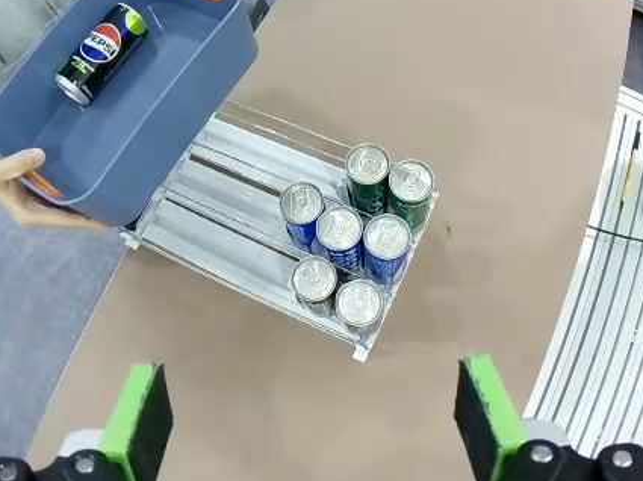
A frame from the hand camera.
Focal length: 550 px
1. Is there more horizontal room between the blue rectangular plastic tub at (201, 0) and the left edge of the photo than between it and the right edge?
No.
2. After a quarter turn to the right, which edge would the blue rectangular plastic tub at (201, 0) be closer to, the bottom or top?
Top.
